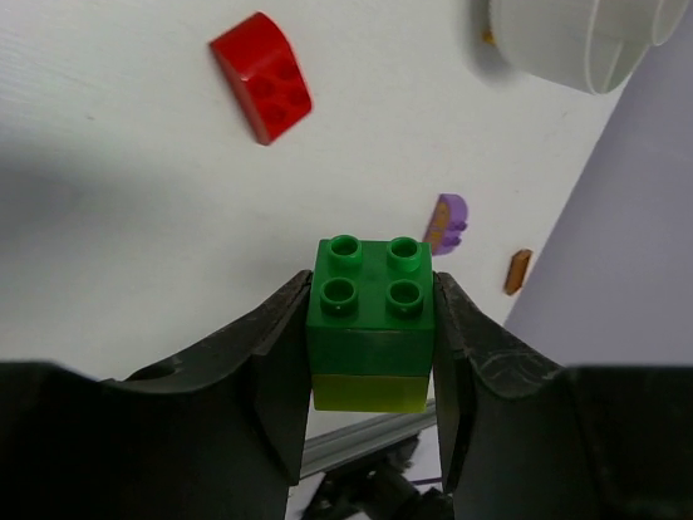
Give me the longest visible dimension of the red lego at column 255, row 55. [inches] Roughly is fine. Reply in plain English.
Estimated 2 inches.
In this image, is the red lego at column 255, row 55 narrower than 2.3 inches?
yes
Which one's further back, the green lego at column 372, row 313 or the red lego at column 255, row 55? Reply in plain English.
That's the red lego.
